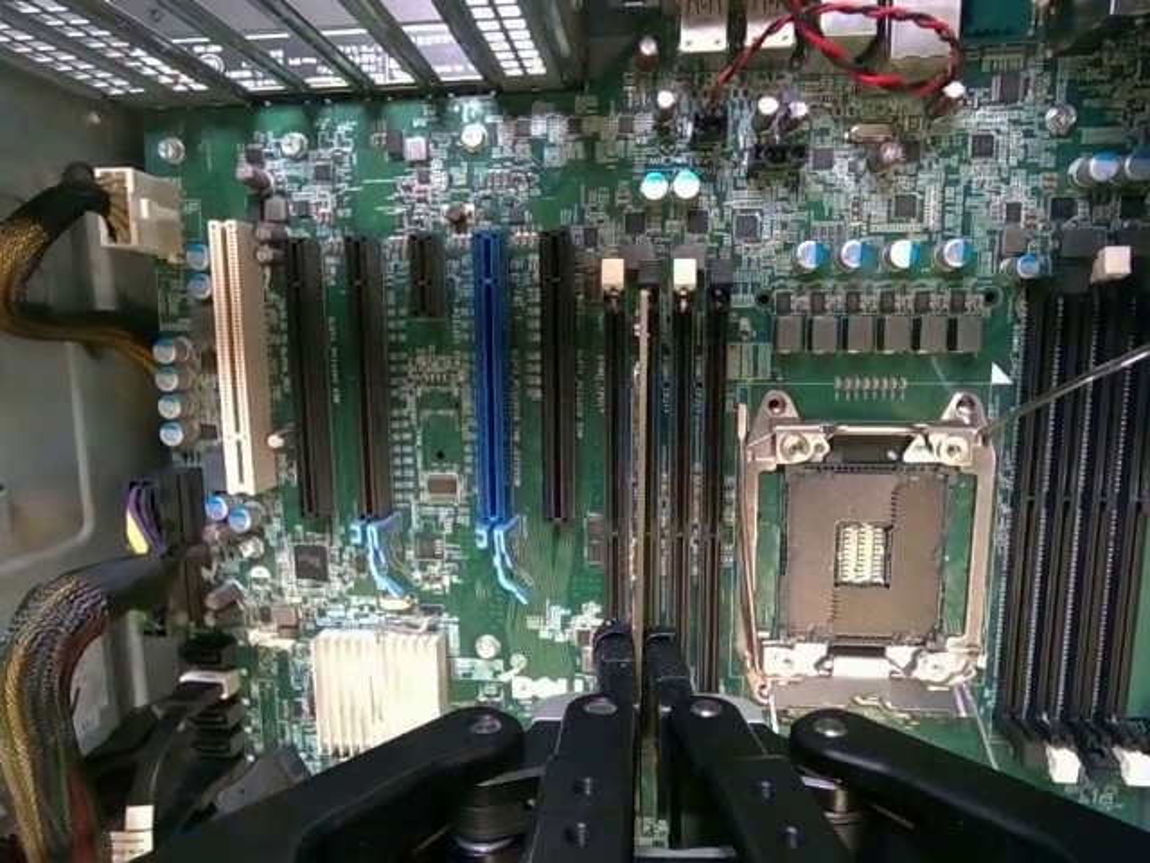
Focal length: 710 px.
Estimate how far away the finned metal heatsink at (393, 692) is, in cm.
23.7
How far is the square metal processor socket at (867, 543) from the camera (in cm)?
22.4
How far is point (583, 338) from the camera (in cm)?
22.2
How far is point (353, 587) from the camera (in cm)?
24.2
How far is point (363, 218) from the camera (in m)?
0.224
